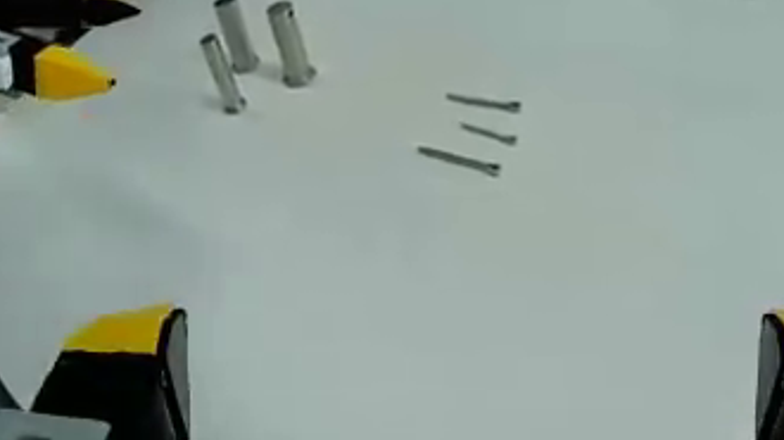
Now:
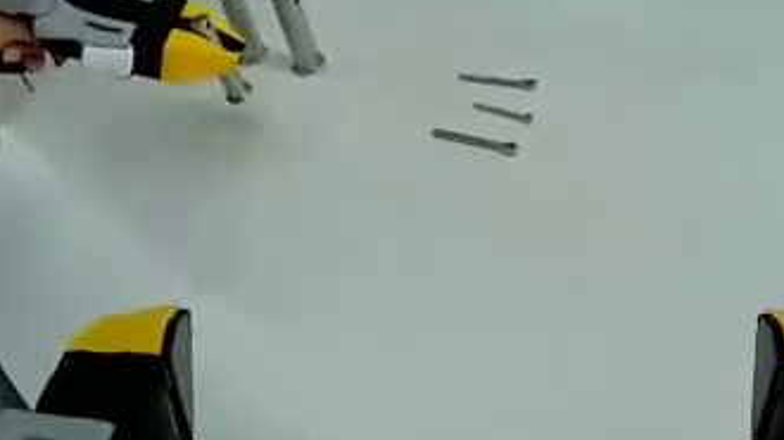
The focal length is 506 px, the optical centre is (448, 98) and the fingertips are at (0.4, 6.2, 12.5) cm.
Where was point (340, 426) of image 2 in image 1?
[329, 431]
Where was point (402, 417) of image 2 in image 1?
[388, 424]
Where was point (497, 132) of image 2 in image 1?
[482, 152]
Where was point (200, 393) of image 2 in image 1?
[196, 393]
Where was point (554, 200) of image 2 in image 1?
[536, 220]
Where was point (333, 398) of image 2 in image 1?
[322, 403]
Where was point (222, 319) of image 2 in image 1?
[210, 321]
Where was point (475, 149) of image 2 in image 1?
[460, 168]
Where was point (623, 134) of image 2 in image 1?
[605, 157]
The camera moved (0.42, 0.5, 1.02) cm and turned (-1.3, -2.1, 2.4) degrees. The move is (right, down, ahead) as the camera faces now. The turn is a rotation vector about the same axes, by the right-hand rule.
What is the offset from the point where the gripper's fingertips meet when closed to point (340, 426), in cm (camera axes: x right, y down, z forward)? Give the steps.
Match in image 1: (329, 431)
Lens distortion: too large to triangulate
Estimated depth: about 17.2 cm
Right of the camera: about -4.4 cm
Down from the camera: about 13.4 cm
From the fingertips = (right, down, depth) - fingertips = (-4.4, 13.4, 17.2) - (0.4, 6.2, 12.5) = (-4.8, 7.2, 4.7) cm
Between the fingers? no
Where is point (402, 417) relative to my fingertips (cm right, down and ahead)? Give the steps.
Match in image 1: (388, 424)
Lens distortion: too large to triangulate
Estimated depth: about 17.4 cm
Right of the camera: about -1.8 cm
Down from the camera: about 12.8 cm
From the fingertips = (right, down, depth) - fingertips = (-1.8, 12.8, 17.4) - (0.4, 6.2, 12.5) = (-2.2, 6.6, 4.9) cm
Between the fingers? no
